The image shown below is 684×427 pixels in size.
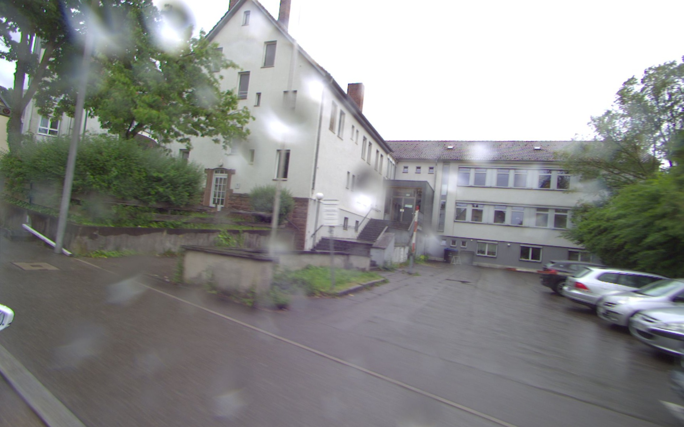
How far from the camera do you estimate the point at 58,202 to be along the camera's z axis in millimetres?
9580

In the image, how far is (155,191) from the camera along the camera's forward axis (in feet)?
32.5

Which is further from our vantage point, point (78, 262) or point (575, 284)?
point (575, 284)

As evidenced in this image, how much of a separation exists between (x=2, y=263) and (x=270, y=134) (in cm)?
1462

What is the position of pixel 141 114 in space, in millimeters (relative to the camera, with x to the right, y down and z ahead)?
(-5243, -2726, 9140)

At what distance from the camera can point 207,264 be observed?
22.3 feet

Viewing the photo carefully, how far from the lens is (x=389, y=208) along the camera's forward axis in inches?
1438

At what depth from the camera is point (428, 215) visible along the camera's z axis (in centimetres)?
3274

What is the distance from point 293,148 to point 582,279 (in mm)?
14207

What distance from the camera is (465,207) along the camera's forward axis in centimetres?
3367

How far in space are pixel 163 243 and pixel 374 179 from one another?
2115 cm

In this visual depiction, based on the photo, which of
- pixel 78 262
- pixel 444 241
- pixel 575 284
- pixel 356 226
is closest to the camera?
pixel 78 262

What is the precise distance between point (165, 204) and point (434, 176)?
28.6 m

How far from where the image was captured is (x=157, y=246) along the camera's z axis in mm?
9877

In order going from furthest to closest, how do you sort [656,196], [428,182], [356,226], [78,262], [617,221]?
1. [428,182]
2. [356,226]
3. [617,221]
4. [656,196]
5. [78,262]

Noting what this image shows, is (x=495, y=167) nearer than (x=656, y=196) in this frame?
No

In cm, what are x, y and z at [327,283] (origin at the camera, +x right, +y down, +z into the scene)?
(-42, 146, 884)

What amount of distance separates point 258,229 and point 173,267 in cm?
676

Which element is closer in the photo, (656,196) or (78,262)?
(78,262)

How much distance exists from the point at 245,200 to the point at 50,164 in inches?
436

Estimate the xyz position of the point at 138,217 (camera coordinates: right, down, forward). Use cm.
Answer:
(-564, -16, 967)

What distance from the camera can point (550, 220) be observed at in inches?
1223

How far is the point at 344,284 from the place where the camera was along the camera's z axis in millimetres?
9490
